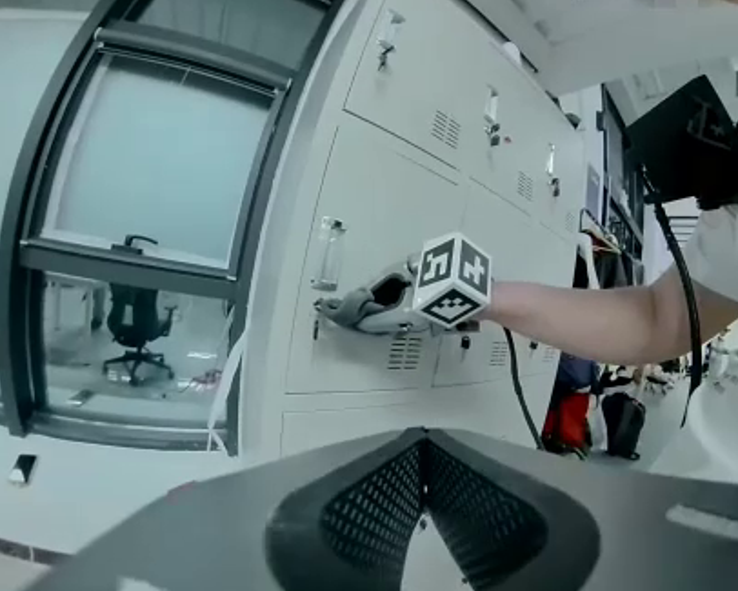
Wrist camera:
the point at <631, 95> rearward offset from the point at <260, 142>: 165.5 cm
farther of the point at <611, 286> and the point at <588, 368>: the point at <611, 286>
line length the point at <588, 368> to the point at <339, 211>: 128.4 cm
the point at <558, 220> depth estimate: 71.5 cm
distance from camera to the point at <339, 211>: 41.7 cm
